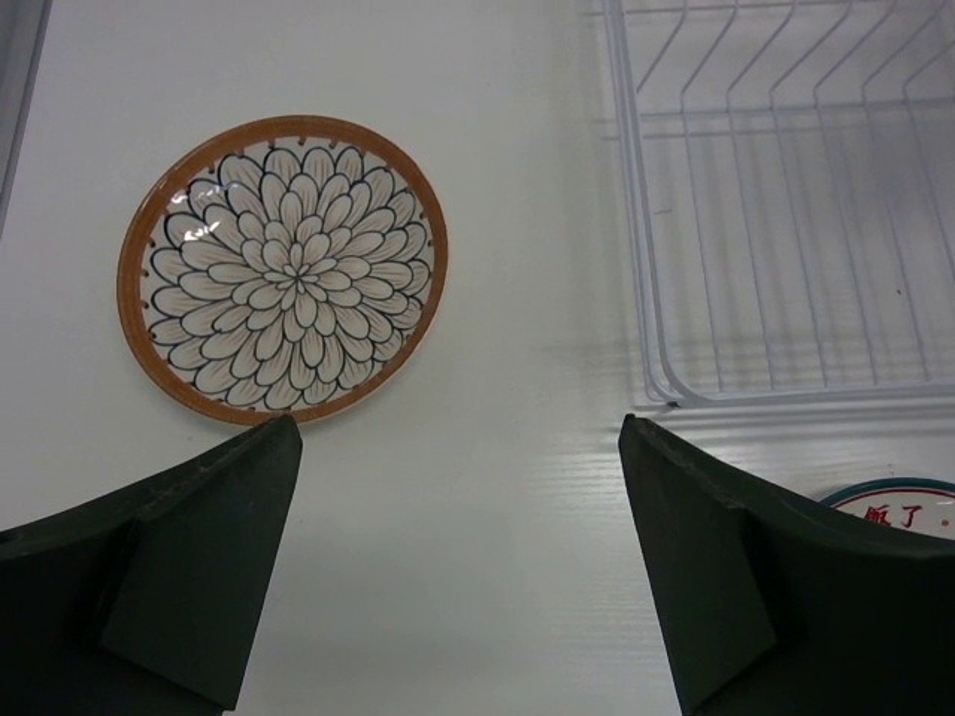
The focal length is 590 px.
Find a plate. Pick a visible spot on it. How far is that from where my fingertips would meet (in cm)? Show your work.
Where the fingertips would meet: at (456, 431), depth ≈ 14.9 cm
Plate: at (284, 260), depth ≈ 38.2 cm
Ahead = object depth - fingertip depth = 38.2 - 14.9 = 23.3 cm
Right of the fingertips ≈ -12.4 cm
Down from the fingertips ≈ -8.3 cm
Total distance = √(ahead² + right² + down²) = √(23.3² + (-12.4)² + (-8.3)²) = 27.7 cm
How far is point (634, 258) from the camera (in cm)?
38.3
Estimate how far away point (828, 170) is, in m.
0.398
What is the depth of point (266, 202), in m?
0.392
